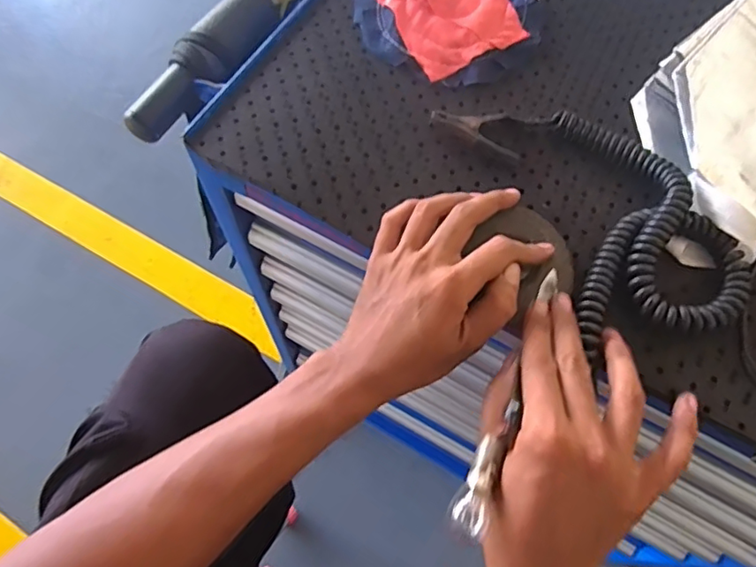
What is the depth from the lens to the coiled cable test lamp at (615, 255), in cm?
40.6
